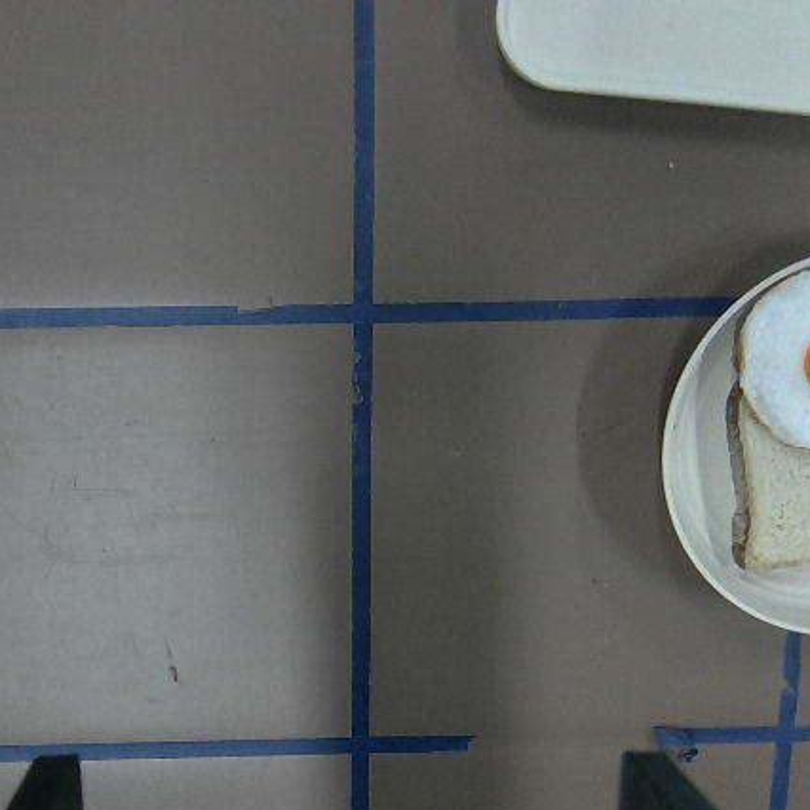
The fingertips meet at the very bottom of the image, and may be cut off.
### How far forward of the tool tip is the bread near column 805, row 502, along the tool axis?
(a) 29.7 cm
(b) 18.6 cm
a

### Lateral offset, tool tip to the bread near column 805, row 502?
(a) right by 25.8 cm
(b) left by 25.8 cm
a

